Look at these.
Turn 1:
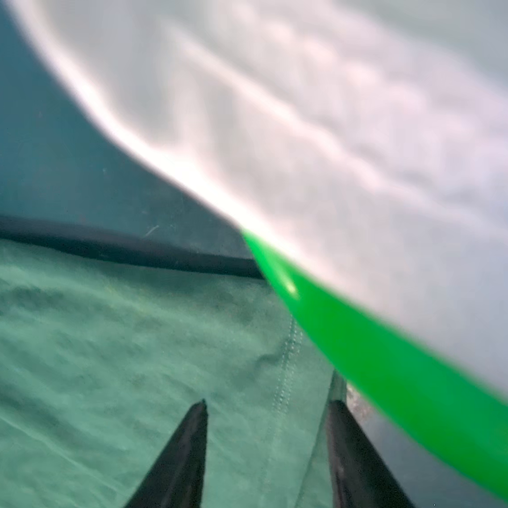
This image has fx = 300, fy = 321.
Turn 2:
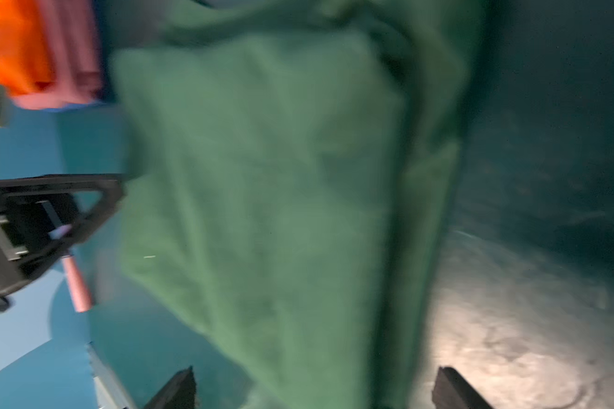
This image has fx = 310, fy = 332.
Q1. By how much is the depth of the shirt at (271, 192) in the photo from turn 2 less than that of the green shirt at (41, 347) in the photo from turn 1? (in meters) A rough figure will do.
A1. 0.05m

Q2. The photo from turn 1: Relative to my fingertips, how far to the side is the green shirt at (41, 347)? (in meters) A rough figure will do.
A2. left: 0.14m

